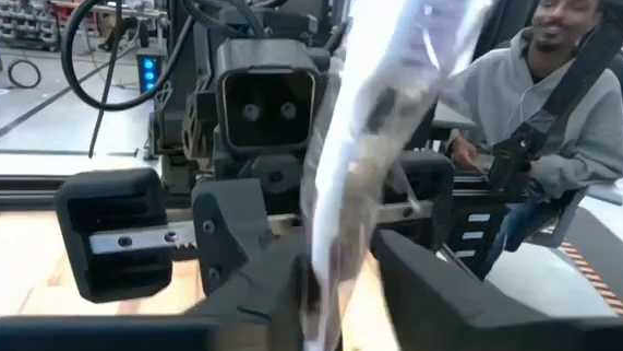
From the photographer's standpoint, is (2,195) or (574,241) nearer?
(2,195)

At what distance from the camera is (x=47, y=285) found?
1.186 ft

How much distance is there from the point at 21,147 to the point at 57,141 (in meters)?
0.212

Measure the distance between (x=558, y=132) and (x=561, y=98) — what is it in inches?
2.38

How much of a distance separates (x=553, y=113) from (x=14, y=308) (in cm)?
82.3

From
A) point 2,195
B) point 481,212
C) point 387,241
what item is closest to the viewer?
point 387,241

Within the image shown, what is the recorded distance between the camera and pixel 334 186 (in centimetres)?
8.3

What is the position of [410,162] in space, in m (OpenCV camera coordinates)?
(0.051, -0.007, 0.182)

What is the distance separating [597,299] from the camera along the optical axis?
67.50 inches

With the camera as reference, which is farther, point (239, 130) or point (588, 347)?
point (239, 130)

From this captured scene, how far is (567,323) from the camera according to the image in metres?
0.039

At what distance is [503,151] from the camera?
27.04 inches

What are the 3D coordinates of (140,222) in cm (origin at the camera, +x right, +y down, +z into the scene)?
(-7.9, 2.2, 16.2)

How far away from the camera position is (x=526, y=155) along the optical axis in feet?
2.176

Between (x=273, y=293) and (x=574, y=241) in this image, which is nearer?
(x=273, y=293)

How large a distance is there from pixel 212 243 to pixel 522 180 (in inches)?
28.12

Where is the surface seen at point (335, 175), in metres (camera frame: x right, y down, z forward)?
(0.006, 0.000, 0.083)

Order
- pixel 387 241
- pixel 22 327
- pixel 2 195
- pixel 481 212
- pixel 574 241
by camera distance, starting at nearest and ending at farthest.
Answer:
pixel 22 327 → pixel 387 241 → pixel 2 195 → pixel 481 212 → pixel 574 241

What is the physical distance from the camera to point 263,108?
0.557 ft

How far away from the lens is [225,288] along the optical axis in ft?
0.222

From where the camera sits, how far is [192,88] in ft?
1.410

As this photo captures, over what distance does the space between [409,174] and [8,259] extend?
1.480 ft

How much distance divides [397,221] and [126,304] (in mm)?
306
